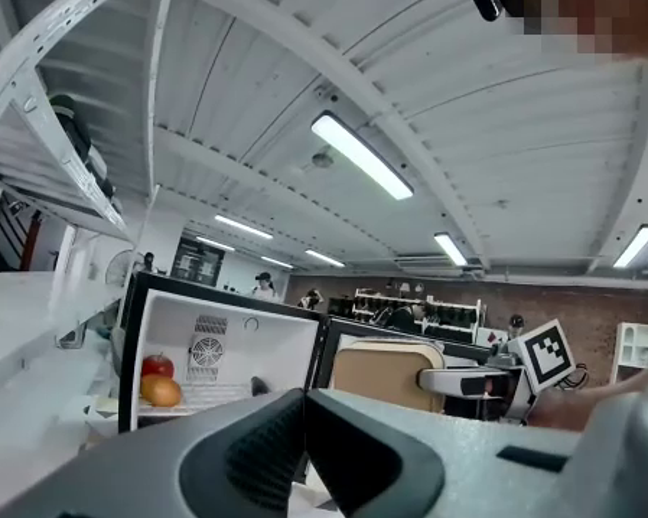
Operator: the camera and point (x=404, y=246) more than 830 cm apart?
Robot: No
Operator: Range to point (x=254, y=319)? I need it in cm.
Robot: 62
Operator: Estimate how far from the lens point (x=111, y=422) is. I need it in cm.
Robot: 36
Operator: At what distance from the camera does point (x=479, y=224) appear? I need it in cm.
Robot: 288
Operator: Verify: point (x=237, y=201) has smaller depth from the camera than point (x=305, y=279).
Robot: Yes
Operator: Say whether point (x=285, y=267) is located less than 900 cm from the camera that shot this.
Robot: Yes
